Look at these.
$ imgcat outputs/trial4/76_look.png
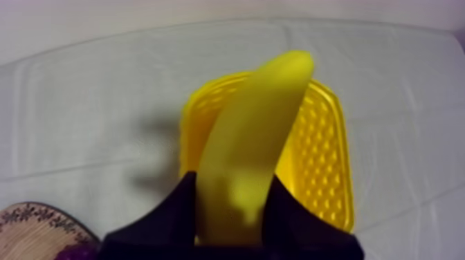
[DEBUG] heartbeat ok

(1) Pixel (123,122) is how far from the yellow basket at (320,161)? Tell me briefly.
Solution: 0.270 m or so.
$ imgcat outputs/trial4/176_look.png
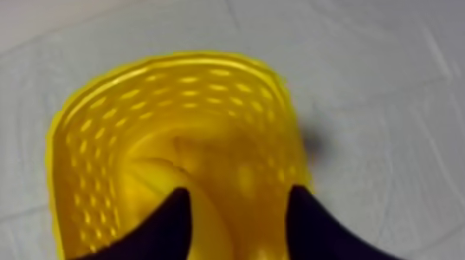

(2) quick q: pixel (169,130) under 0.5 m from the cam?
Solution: Yes
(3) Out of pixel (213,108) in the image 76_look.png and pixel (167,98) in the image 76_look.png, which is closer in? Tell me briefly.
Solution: Pixel (213,108) in the image 76_look.png is the nearer one.
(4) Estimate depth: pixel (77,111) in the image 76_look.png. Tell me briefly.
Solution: Depth: 0.340 m.
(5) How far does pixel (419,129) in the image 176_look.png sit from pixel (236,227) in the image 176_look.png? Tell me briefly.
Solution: About 0.230 m.
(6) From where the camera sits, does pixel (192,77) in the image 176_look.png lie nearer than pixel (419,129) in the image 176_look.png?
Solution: Yes
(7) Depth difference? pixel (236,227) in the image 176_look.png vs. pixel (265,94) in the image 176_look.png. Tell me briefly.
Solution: Pixel (236,227) in the image 176_look.png sits 0.046 m further back.
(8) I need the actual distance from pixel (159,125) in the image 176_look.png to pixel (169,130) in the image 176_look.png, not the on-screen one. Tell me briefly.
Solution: That's roughly 0.011 m.
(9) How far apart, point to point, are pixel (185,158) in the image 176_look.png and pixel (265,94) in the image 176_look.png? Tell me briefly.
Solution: Roughly 0.109 m.
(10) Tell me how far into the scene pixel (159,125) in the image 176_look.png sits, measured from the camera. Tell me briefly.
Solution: Estimated at 0.320 m.
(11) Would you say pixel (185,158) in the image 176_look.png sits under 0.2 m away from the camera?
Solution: No
